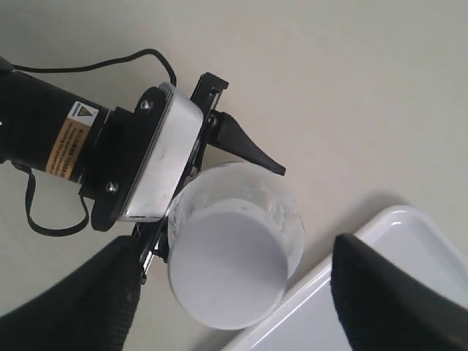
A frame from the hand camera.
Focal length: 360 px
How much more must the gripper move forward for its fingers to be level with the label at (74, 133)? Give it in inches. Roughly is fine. 5 inches
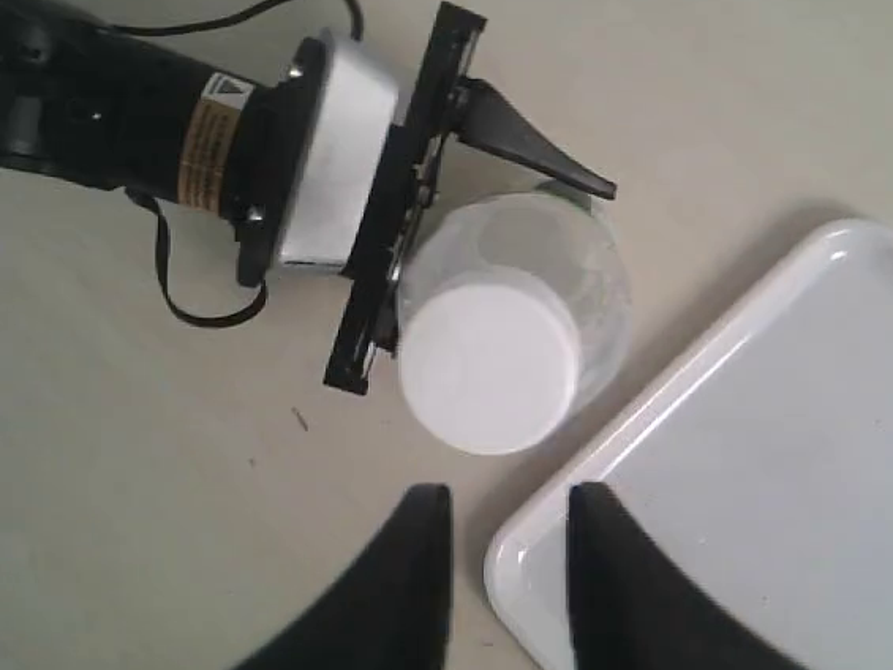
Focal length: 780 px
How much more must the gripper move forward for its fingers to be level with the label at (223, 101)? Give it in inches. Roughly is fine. 8 inches
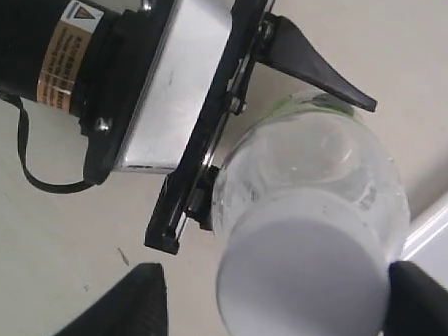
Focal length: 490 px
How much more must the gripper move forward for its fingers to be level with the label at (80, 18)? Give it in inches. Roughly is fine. 6 inches
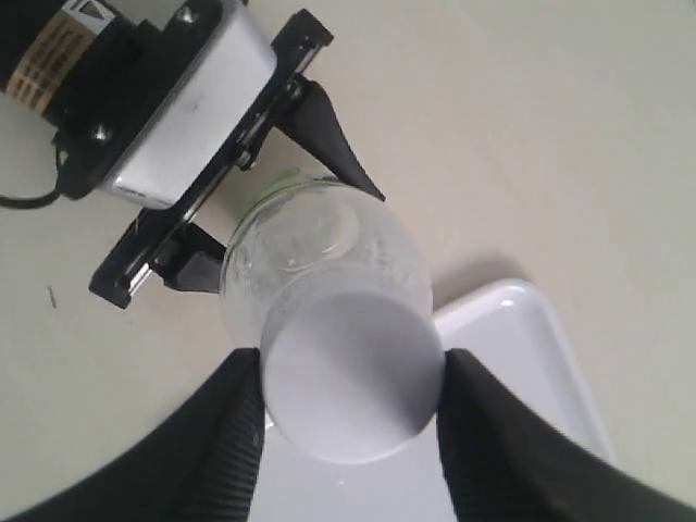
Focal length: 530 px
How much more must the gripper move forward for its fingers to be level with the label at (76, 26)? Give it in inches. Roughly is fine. 5 inches
